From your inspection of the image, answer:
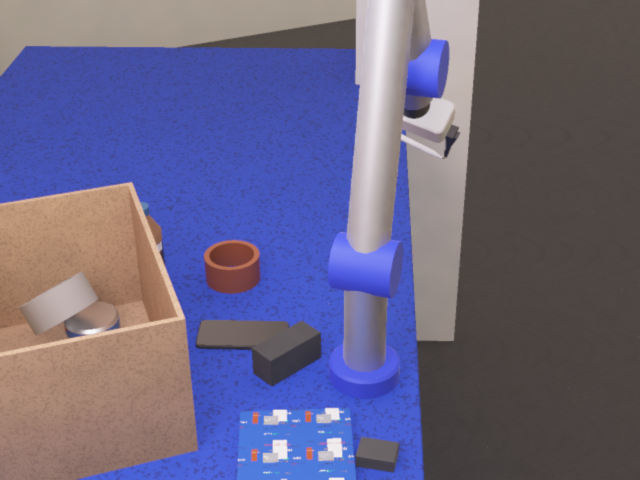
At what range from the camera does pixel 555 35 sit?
4904 millimetres

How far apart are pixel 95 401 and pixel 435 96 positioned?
1.962 ft

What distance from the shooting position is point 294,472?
130.2cm

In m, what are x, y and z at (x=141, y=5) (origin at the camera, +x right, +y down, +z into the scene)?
(-0.827, -1.087, 4.648)

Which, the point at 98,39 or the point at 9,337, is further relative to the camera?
the point at 98,39

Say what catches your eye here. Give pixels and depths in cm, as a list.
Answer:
- can (92, 320): 155.3 cm
- phone (236, 333): 157.0 cm

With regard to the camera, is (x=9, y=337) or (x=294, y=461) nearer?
(x=294, y=461)

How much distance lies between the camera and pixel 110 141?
2177 millimetres

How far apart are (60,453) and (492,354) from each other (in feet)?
5.572

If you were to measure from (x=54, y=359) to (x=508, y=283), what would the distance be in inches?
81.42

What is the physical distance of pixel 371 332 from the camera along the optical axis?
55.44 inches

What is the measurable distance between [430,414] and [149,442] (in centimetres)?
135.6

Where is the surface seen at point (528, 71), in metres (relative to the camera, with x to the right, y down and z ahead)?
(0.939, -0.759, 4.517)

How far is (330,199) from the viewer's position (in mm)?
1949

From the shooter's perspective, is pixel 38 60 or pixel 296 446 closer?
pixel 296 446

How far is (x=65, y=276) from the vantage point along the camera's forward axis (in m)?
1.588

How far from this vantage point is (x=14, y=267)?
155.0 cm

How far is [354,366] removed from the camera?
1.445 m
